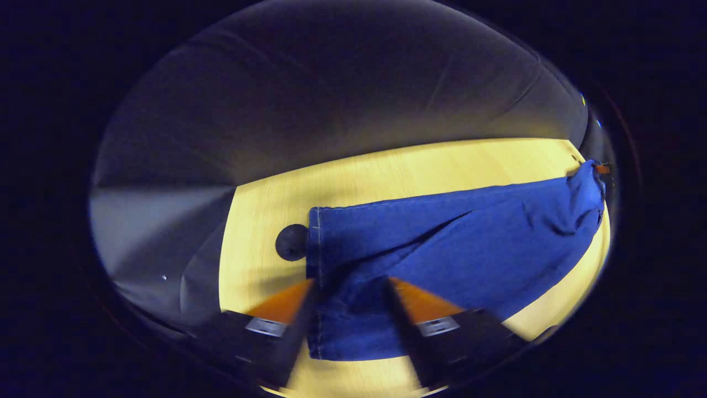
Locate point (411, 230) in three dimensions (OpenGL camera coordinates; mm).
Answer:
(76, -43, -220)

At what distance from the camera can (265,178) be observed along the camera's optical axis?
0.30m

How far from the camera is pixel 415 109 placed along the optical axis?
7.07 inches

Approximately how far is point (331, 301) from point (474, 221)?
22.9cm

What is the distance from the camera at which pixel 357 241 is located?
22.3 cm

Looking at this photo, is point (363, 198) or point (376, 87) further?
point (363, 198)

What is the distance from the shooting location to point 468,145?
11.11 inches

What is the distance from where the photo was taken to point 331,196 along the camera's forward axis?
267 mm

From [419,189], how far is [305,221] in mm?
179

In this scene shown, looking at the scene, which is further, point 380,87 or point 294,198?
point 294,198

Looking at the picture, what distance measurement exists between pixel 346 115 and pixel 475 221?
0.24m

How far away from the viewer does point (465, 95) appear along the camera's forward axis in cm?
14.2

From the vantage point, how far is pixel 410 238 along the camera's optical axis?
0.21m

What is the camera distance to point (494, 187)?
0.759 feet

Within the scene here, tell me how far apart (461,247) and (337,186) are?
0.21 meters

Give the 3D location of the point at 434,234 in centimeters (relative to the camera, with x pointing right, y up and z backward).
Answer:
(10.7, -4.8, -21.2)

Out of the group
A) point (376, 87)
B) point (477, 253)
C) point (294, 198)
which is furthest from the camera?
point (294, 198)
